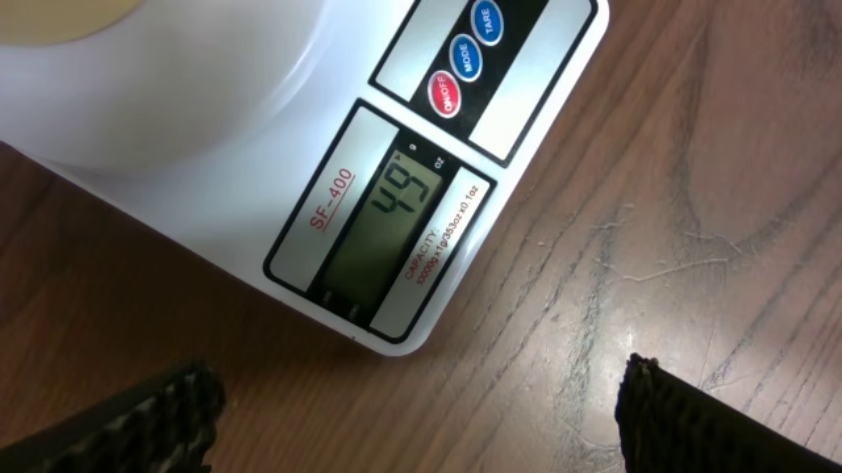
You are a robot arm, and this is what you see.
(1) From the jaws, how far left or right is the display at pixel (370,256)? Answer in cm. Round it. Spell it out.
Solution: Two centimetres left
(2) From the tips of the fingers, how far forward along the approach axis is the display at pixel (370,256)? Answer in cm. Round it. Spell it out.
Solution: Six centimetres
